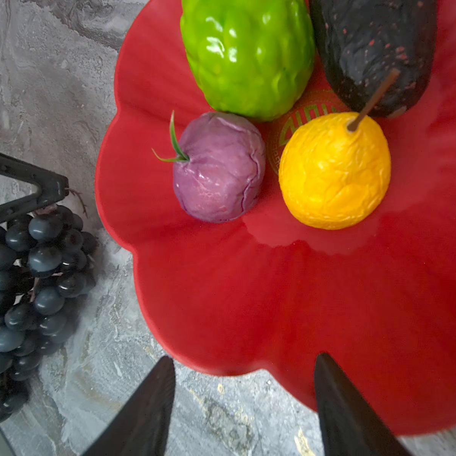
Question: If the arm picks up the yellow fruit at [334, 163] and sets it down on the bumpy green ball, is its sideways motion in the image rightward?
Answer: No

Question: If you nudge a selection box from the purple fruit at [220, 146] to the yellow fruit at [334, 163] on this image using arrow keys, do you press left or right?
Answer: Right

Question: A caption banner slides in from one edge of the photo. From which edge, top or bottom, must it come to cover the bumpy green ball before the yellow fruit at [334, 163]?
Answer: Top

